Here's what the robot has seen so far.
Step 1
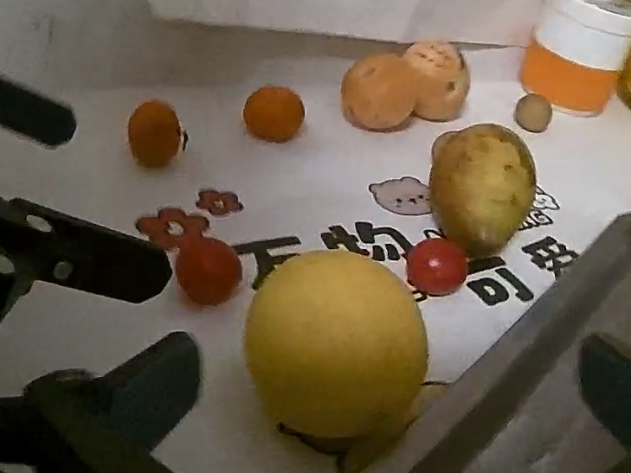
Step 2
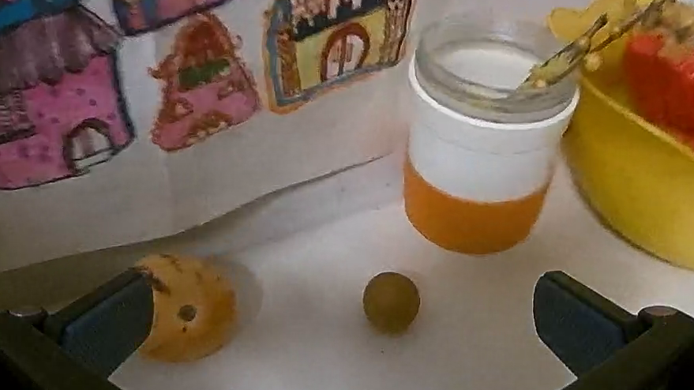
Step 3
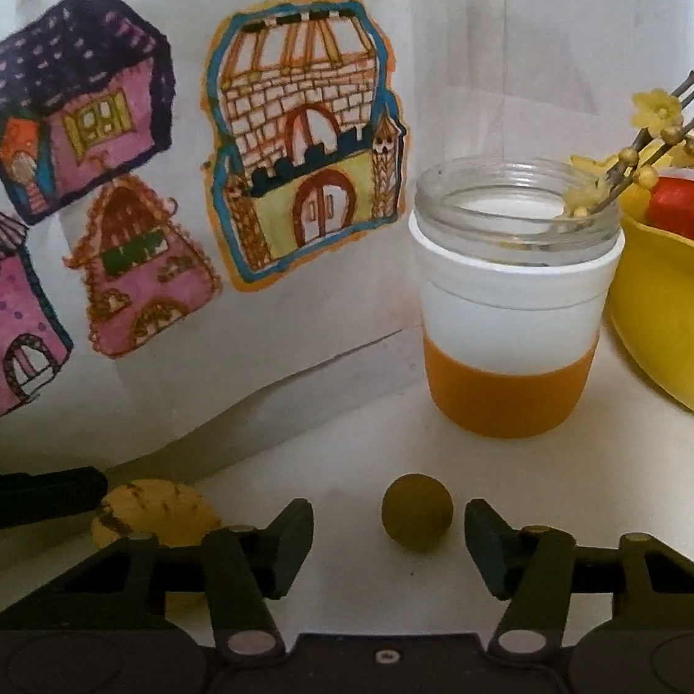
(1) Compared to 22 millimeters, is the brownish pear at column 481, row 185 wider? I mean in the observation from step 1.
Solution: yes
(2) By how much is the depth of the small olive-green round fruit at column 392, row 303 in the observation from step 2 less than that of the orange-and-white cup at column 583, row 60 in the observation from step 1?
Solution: 219 millimeters
